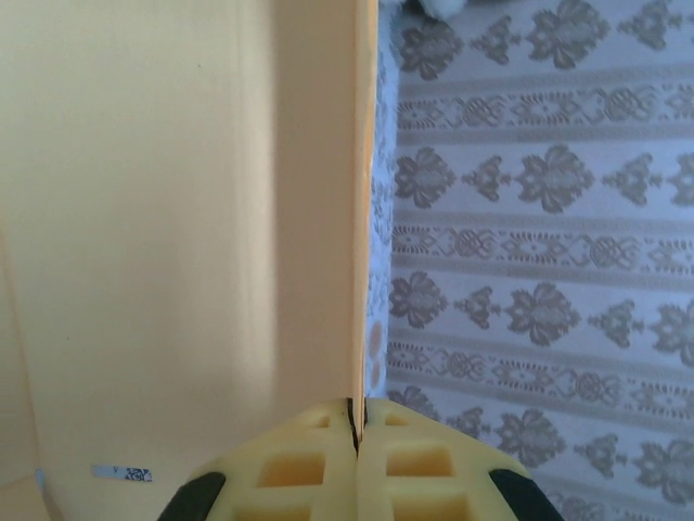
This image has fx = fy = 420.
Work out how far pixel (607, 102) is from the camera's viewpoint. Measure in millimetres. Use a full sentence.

In camera coordinates, pixel (607, 102) has a depth of 405 mm.

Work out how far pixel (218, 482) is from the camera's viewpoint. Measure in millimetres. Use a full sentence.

In camera coordinates, pixel (218, 482) has a depth of 60 mm.

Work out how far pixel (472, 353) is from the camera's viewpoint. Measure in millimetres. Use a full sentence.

In camera coordinates, pixel (472, 353) has a depth of 483 mm.

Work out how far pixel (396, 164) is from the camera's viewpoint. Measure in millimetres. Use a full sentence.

In camera coordinates, pixel (396, 164) has a depth of 495 mm.

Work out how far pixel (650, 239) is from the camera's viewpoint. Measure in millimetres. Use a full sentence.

In camera coordinates, pixel (650, 239) has a depth of 403 mm.

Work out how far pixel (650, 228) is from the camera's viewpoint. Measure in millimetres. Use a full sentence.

In camera coordinates, pixel (650, 228) has a depth of 402 mm.

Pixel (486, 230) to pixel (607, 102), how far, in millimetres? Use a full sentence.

The straight-line distance between pixel (486, 230) and pixel (607, 102) is 167 mm.

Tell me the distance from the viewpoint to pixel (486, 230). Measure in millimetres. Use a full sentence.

From where the picture was taken, pixel (486, 230) is about 463 mm away.

